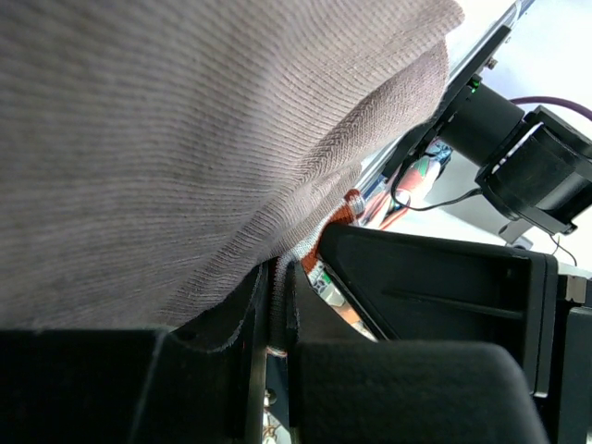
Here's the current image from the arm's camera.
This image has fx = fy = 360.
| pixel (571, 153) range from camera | 11 in |
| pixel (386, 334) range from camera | 6 in |
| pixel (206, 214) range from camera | 3 in |
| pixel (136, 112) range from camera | 2 in |
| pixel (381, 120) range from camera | 4 in |
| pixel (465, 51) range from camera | 11 in |
